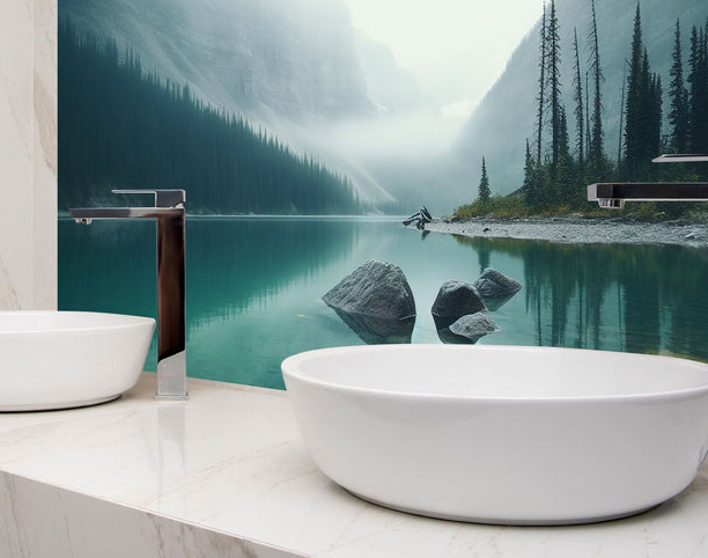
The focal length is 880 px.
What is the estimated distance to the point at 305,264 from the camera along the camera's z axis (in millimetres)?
1624

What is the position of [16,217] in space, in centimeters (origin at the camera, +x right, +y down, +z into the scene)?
(-79, -15, 206)

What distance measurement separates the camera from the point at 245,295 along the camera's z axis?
5.56ft

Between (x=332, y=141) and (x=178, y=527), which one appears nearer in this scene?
(x=178, y=527)

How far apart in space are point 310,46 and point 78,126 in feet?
2.16

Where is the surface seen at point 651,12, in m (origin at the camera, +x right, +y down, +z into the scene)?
(0.42, -0.38, 1.23)

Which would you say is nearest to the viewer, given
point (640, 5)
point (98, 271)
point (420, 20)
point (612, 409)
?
point (612, 409)

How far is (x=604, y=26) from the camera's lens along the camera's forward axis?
1.27m

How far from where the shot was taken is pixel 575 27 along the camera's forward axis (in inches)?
51.0

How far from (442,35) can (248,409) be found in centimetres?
70

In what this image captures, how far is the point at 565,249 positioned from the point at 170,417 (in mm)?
680

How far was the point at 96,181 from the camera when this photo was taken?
1945 millimetres

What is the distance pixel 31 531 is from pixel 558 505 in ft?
2.06

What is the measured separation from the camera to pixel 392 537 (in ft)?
2.82

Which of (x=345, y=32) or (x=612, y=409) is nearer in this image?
(x=612, y=409)

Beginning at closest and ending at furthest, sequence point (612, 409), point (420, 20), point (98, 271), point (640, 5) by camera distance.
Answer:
point (612, 409)
point (640, 5)
point (420, 20)
point (98, 271)

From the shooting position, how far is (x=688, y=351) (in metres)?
1.22

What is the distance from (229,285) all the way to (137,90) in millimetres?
480

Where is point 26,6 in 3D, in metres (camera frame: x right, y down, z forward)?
(-0.77, -0.64, 2.04)

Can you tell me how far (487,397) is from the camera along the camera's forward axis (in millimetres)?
817

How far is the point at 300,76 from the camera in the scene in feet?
5.31

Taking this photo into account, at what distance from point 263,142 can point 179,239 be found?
0.26 metres

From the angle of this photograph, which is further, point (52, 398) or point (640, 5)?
point (52, 398)
